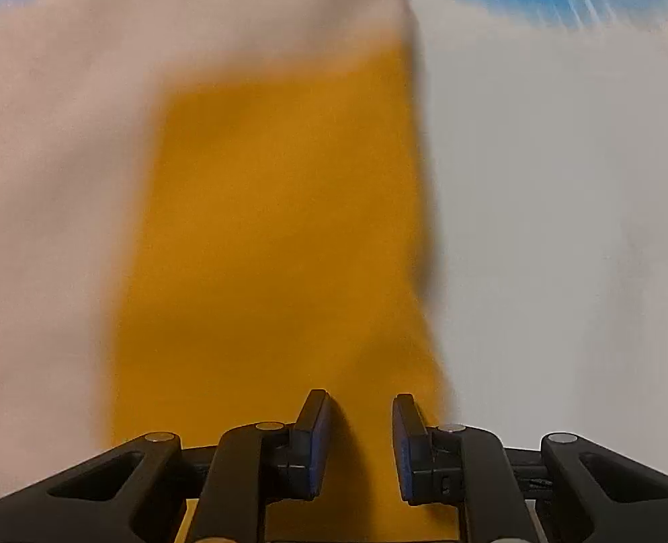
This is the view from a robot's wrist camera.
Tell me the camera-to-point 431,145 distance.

25.6 cm

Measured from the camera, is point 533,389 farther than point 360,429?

yes

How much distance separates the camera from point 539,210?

22.8 cm

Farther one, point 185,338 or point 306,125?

point 306,125

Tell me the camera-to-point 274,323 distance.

17.0 cm

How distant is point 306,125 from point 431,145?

8.1 cm

